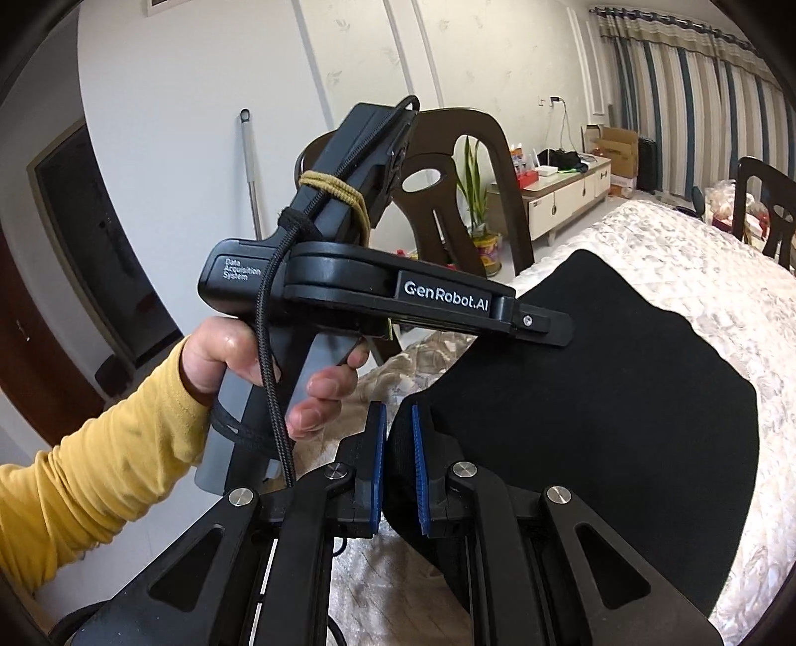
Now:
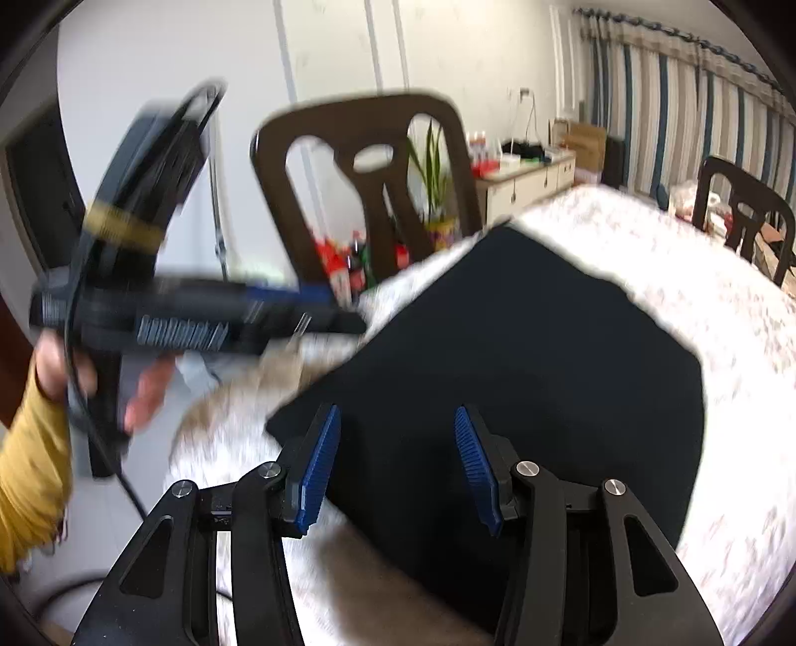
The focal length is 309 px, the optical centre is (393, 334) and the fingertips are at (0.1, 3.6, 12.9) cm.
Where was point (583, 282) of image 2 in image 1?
[647, 310]
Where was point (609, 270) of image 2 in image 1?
[668, 296]
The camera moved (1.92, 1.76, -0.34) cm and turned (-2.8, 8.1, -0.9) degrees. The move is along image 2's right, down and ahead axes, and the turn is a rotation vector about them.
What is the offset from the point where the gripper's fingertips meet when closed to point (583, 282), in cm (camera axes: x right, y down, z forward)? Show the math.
Same point in image 1: (647, 310)
Lens distortion: too large to triangulate
Depth ≈ 19.2 cm
Right of the camera ≈ 13.9 cm
Down from the camera ≈ -3.8 cm
Offset = (right, down, depth) - fingertips = (13.9, -3.8, 19.2) - (0.1, 3.6, 12.9) = (13.8, -7.4, 6.3) cm
Is that point where the fingertips would close? no
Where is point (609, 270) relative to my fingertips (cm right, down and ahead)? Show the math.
Same point in image 1: (668, 296)
Lens distortion: too large to triangulate
Depth ≈ 22.2 cm
Right of the camera ≈ 19.2 cm
Down from the camera ≈ -5.7 cm
Offset = (right, down, depth) - fingertips = (19.2, -5.7, 22.2) - (0.1, 3.6, 12.9) = (19.1, -9.3, 9.3) cm
Is that point where the fingertips would close? no
